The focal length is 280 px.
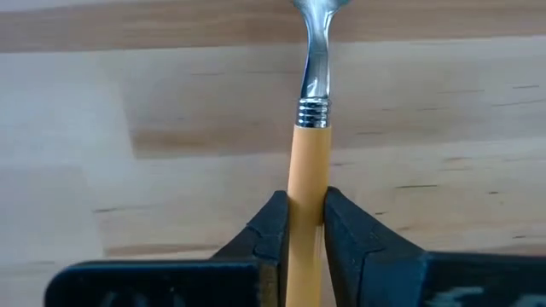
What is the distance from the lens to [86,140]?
0.11 meters

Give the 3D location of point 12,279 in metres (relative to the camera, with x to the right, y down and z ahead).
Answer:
(-0.126, 0.059, 0.130)

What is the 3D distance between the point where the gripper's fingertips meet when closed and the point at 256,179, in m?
0.03

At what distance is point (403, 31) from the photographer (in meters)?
0.11

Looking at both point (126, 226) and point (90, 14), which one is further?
point (126, 226)

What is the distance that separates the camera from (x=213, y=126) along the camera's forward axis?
115 mm

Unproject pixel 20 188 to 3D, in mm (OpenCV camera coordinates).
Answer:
(-110, 15, 117)

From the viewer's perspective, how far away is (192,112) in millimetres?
113

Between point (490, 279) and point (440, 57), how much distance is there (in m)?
0.10

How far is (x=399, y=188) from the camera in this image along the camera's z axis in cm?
13.0

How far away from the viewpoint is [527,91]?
120mm

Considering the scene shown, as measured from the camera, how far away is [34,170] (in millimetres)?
115

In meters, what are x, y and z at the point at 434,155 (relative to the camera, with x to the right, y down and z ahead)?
(0.072, 0.000, 0.126)

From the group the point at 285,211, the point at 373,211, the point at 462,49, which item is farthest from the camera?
the point at 373,211

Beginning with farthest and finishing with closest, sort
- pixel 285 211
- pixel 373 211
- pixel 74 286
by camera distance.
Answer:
pixel 373 211
pixel 285 211
pixel 74 286

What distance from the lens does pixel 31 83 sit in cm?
10.5

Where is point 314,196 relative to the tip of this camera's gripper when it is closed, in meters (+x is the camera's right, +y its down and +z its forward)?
(0.003, -0.003, -0.008)

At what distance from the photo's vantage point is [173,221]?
0.416 ft

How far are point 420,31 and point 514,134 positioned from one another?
0.07 m

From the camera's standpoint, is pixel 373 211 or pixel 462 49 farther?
pixel 373 211

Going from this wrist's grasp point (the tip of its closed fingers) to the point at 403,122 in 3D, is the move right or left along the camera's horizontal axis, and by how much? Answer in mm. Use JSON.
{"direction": "right", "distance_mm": 44}

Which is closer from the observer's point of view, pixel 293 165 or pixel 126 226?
pixel 293 165

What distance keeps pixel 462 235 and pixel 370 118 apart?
3.23 inches

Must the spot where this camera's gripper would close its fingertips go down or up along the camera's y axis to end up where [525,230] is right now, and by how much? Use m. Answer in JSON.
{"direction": "down", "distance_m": 0.021}

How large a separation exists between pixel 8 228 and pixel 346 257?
0.15 meters

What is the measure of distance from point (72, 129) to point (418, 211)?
0.16m

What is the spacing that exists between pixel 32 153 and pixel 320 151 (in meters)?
0.12
